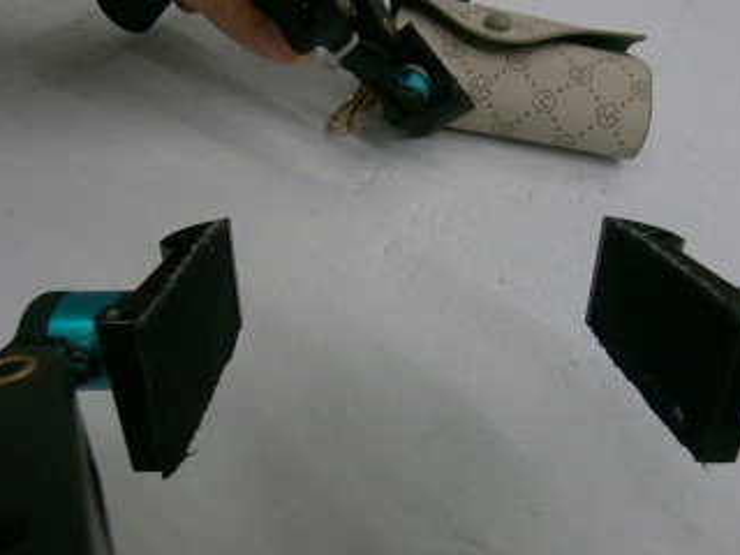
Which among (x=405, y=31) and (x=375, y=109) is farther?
(x=375, y=109)

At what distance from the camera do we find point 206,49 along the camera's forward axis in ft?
0.71

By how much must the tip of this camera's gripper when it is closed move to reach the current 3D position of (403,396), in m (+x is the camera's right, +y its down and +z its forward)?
(-0.001, 0.025, 0.021)

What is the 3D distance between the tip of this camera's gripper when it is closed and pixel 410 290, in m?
0.04

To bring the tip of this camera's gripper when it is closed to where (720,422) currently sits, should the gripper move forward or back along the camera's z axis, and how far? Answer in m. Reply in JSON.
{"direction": "back", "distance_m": 0.038}

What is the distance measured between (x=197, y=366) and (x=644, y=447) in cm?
11.5

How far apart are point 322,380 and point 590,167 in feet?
0.45

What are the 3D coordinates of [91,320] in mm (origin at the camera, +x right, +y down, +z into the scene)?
(-44, 7, 80)

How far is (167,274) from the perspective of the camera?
0.266 ft

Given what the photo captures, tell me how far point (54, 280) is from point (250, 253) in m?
0.06

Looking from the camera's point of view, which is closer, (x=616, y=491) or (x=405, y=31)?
(x=616, y=491)

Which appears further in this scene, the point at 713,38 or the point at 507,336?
the point at 713,38

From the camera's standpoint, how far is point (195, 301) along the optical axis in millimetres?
86

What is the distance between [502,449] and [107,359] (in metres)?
0.10

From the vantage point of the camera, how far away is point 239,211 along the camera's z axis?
16.6 centimetres

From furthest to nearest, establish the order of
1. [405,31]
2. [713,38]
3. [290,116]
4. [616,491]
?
[713,38], [290,116], [405,31], [616,491]

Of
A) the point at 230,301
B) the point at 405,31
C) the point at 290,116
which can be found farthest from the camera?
the point at 290,116

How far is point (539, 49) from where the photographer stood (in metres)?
0.19

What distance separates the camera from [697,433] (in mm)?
78

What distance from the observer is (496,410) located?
0.437ft

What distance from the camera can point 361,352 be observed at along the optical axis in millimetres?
140

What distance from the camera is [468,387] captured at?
0.14m

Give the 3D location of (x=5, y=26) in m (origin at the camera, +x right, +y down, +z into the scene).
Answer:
(-0.155, -0.107, 0.213)

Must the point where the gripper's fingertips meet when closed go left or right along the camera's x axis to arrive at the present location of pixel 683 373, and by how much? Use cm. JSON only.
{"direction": "right", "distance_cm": 4.1}

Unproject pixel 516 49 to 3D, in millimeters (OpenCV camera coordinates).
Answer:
(55, -86, 189)

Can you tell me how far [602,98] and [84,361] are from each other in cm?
19.0

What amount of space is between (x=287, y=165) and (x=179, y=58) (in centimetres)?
7.9
